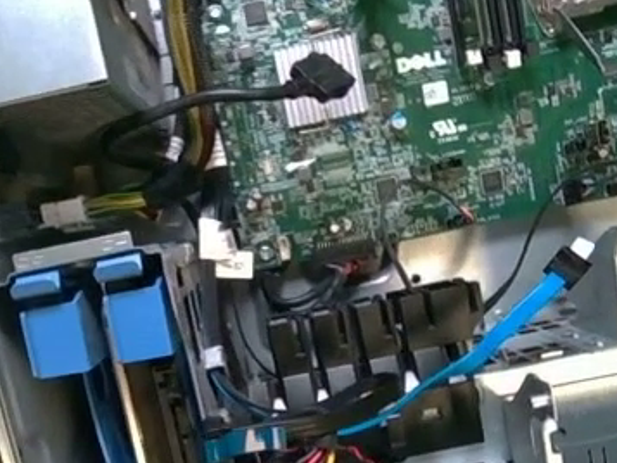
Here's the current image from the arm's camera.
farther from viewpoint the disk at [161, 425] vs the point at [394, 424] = the point at [394, 424]
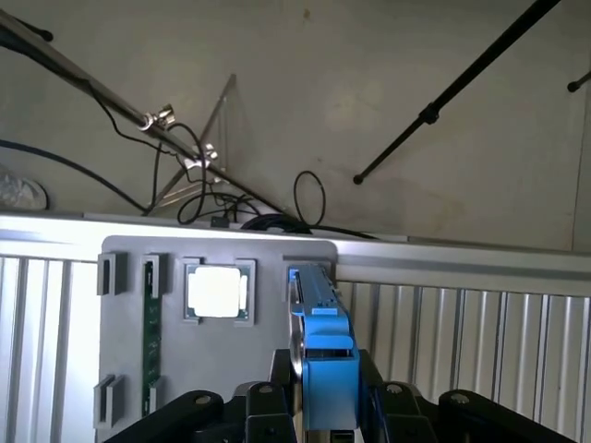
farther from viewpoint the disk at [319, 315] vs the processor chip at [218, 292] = the processor chip
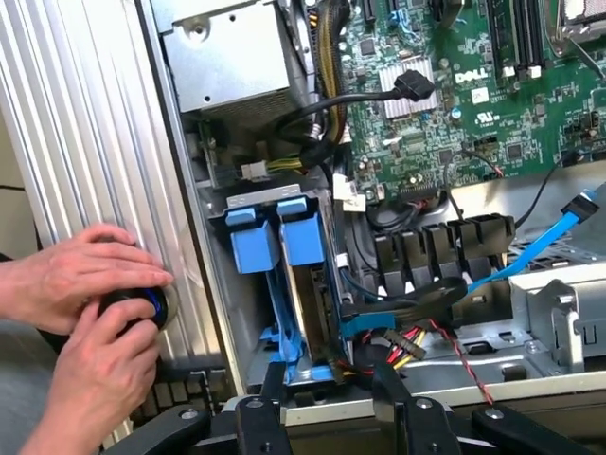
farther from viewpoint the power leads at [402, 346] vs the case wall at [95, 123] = the case wall
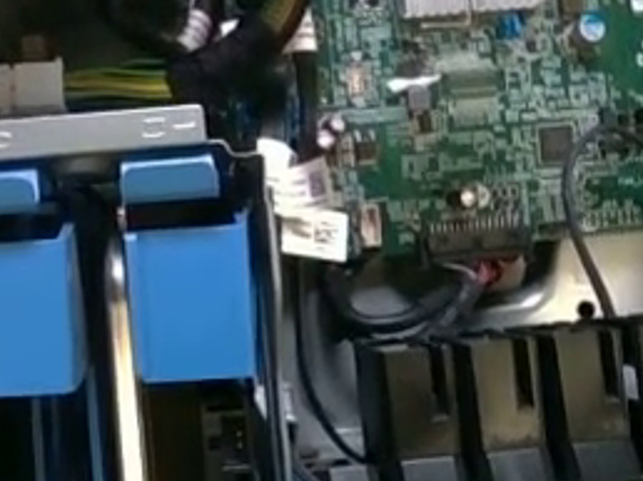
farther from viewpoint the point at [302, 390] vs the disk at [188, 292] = the point at [302, 390]
